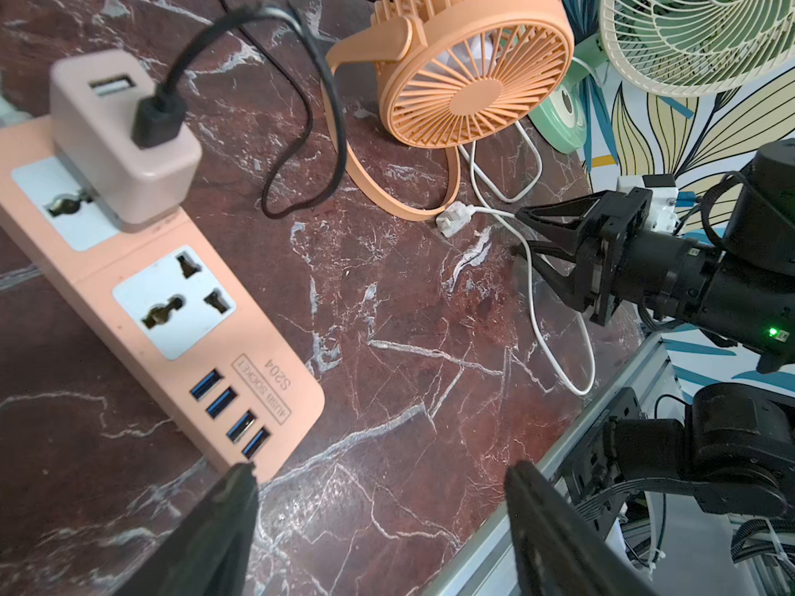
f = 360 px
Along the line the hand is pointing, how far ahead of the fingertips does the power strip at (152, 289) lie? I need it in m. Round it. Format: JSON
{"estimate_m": 0.06}
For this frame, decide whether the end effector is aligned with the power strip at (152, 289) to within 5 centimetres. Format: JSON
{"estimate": false}
